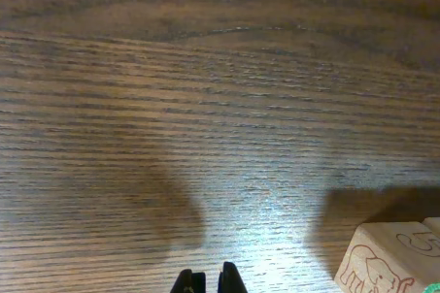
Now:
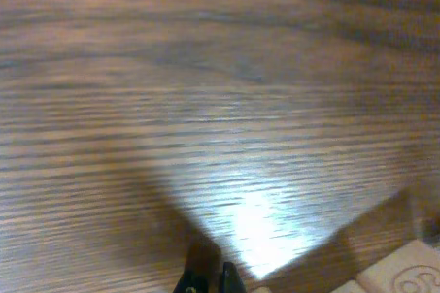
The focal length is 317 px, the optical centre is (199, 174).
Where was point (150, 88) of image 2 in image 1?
[334, 61]
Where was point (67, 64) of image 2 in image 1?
[285, 33]
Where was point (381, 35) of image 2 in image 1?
out of view
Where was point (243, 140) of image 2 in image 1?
[386, 114]
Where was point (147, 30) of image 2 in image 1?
[347, 13]
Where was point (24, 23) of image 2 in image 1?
out of view
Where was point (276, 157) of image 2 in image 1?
[406, 133]
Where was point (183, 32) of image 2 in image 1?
[371, 18]
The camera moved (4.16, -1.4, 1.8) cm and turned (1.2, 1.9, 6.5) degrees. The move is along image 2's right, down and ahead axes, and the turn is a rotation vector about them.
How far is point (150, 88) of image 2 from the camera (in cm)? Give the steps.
Same point in image 1: (334, 61)
Lens distortion: small
Corrected for the turn = (334, 61) rotated by (-1.2, -1.9, -6.5) degrees = (308, 56)
Parallax in x = 308 - 150 = 158 px
Pixels from centre = 308 - 199 = 109 px
Depth = (focal length * move right - pixels from centre * move ahead) / parallax = (317 * 4.16 - 109 * 1.8) / 158 = (1318.72 - 196.2) / 158 = 1122.52 / 158 = 7.1 cm
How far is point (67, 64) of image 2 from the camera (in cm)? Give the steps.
Same point in image 1: (285, 33)
Lens distortion: small
Corrected for the turn = (285, 33) rotated by (-1.2, -1.9, -6.5) degrees = (257, 34)
Parallax in x = 257 - 67 = 190 px
Pixels from centre = 257 - 199 = 58 px
Depth = (focal length * move right - pixels from centre * move ahead) / parallax = (317 * 4.16 - 58 * 1.8) / 190 = (1318.72 - 104.4) / 190 = 1214.32 / 190 = 6.4 cm
